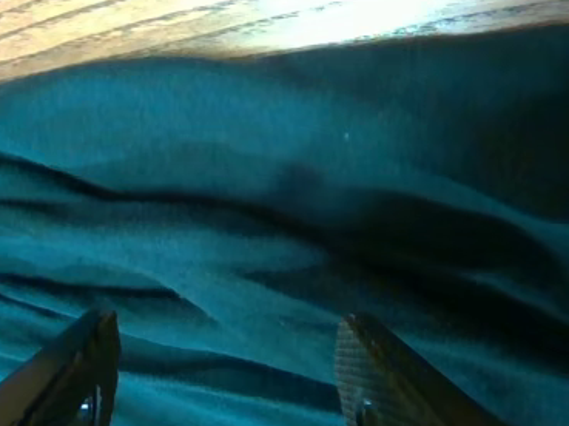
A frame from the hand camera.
**Question:** How deep is the dark garment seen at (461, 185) relative to the fingertips, in the gripper's pointing direction?
**Answer:** 1.6 inches.

**Question:** Shift needed to aim at the dark garment, excluding any forward motion?
**Answer:** Right 2.3 inches and up 0.5 inches.

